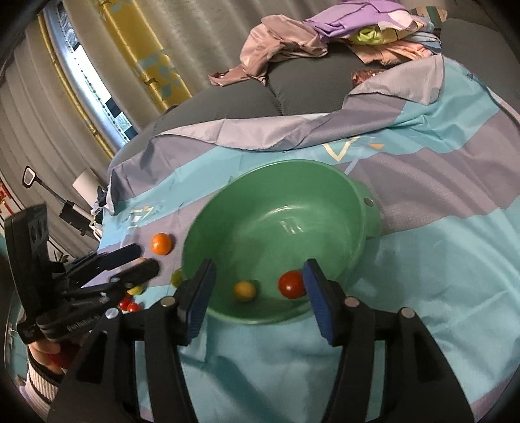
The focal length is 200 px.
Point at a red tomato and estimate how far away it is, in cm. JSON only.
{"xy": [292, 284], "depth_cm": 19.4}
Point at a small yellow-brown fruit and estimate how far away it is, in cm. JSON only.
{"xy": [244, 290], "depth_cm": 21.7}
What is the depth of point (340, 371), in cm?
4.3
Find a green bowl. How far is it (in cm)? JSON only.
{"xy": [325, 182], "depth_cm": 23.3}
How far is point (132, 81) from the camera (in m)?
0.752
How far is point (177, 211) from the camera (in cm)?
39.9
